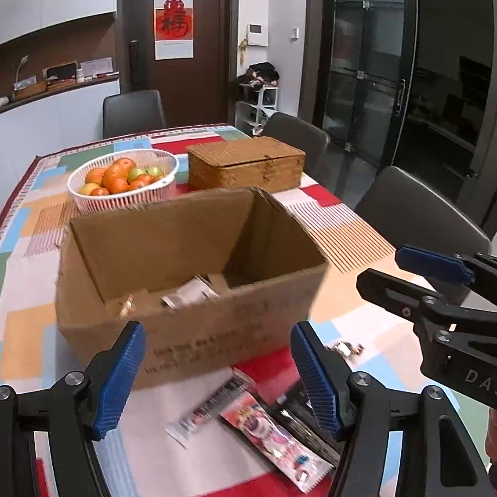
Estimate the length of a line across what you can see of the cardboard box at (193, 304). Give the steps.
Physical size ≈ 19.2 cm
Opposite edges: (172, 199), (208, 371)
Apparent size = √((208 − 172)² + (371 − 199)²) = 176 px
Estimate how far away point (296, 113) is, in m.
1.743
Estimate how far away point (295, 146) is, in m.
0.793
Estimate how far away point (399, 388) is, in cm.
25.9
